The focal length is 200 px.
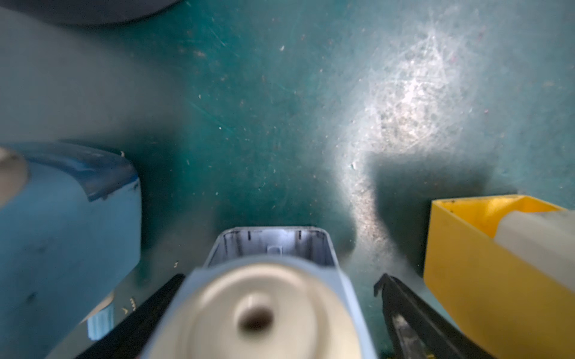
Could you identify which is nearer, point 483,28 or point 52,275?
point 52,275

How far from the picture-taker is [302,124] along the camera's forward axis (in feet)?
0.321

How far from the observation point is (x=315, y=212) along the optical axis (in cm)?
10.9

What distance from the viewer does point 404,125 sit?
9.7 cm

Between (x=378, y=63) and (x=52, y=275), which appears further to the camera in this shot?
(x=378, y=63)

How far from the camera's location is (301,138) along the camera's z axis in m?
0.100

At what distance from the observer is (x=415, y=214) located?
0.109 m

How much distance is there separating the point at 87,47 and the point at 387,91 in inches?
5.43

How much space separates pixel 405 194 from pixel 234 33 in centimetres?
11.1

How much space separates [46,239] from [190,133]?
6.0cm

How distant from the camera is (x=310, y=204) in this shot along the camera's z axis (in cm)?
10.8

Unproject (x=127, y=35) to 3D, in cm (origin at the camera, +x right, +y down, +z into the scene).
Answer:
(-7.0, -5.8, 8.9)

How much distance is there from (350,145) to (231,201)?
0.221 feet

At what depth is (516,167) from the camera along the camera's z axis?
0.335 ft

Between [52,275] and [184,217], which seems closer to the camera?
[52,275]

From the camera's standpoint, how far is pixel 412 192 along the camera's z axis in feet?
0.347

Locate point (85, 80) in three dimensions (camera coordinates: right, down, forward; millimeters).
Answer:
(-93, -41, 94)

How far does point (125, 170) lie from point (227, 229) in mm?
55

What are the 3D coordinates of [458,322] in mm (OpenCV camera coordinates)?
(79, 64, 91)

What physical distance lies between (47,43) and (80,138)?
40 millimetres

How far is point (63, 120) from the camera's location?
0.324ft
